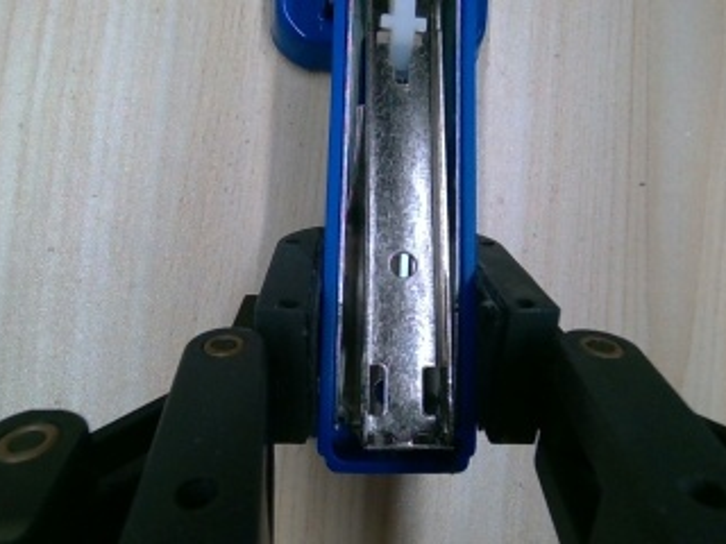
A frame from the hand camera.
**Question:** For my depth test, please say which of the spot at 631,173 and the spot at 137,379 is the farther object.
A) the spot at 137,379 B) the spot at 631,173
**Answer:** B

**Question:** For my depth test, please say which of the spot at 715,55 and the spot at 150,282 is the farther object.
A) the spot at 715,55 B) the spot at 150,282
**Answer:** A

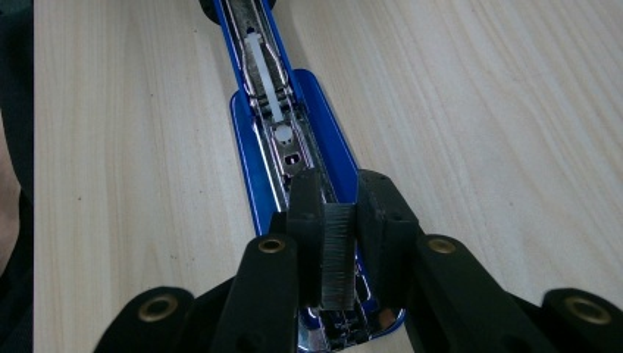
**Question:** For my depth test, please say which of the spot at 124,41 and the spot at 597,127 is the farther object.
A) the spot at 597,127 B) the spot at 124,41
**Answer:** B

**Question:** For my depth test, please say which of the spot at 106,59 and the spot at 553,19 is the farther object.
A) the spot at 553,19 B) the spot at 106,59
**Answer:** B

